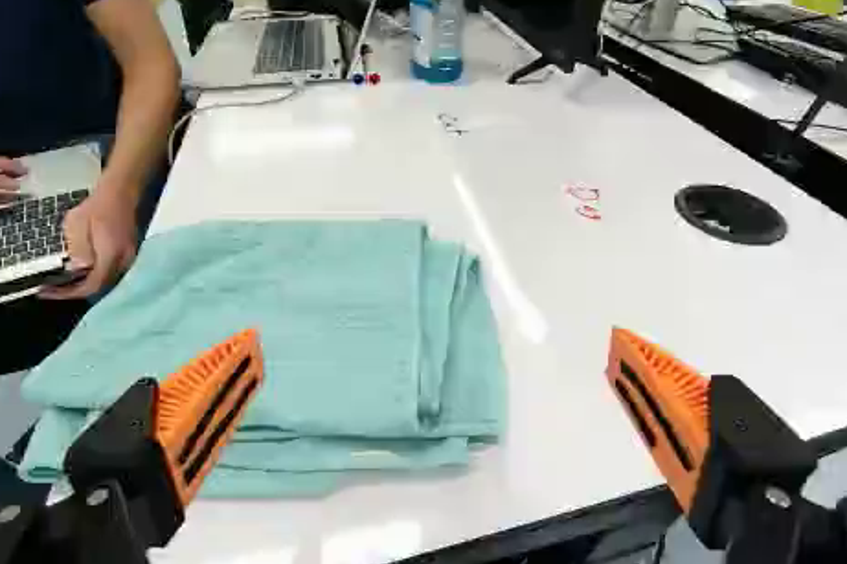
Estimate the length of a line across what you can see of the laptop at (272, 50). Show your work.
True span ≈ 21.9 cm
Edges: (199, 55), (342, 47)
Apparent span = √((342 − 199)² + (55 − 47)²) = 143 px
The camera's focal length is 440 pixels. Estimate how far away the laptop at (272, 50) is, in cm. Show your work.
Depth = focal length × true span / apparent span = 440 × 21.9 / 143 = 67.4 cm
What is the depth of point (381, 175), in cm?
43.2
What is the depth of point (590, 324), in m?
0.28
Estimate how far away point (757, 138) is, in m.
0.52
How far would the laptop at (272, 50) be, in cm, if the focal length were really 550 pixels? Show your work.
Depth = focal length × true span / apparent span = 550 × 21.9 / 143 = 84.2 cm
